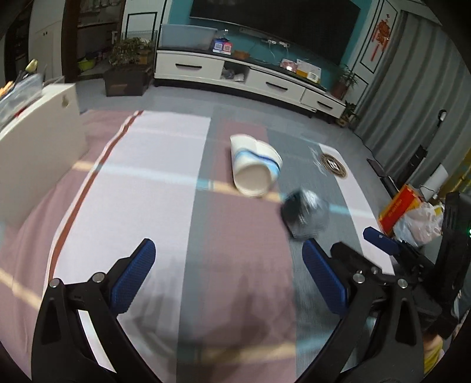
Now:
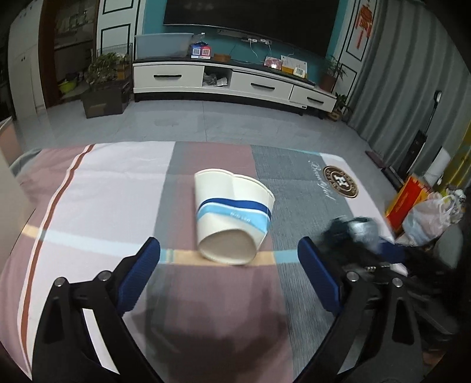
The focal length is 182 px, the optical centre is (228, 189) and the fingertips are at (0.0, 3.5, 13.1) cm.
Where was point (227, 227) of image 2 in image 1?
[254, 163]
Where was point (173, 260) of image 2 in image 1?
[213, 188]
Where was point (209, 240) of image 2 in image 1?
[241, 173]
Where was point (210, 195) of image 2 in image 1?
[243, 148]
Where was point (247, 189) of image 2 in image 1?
[265, 150]
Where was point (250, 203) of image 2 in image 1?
[268, 158]
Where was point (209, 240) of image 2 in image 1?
[242, 173]
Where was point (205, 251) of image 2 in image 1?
[237, 183]
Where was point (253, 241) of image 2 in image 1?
[269, 174]
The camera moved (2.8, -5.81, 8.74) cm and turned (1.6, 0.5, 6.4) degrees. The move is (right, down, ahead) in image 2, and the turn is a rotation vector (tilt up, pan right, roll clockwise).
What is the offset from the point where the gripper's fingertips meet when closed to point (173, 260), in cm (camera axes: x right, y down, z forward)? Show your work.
Same point in image 1: (213, 188)
Lens distortion: too large to triangulate
Depth: about 15.1 cm
Right of the camera: about -5.0 cm
Down from the camera: about 6.5 cm
From the fingertips = (right, down, depth) - fingertips = (-5.0, 6.5, 15.1) - (0.0, 3.5, 13.1) = (-5.0, 3.0, 2.0) cm
Between the fingers? no
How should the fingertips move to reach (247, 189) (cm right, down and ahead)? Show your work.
Same point in image 1: (265, 150)
Lens distortion: too large to triangulate
Depth: about 18.2 cm
Right of the camera = (x - centre x) * depth / focal length = (247 - 228) * 18.2 / 182 = 1.9 cm
Down from the camera = (y - centre y) * depth / focal length = (189 - 189) * 18.2 / 182 = 0.0 cm
From the fingertips = (right, down, depth) - fingertips = (1.9, 0.0, 18.2) - (0.0, 3.5, 13.1) = (1.9, -3.5, 5.1) cm
Between the fingers? no
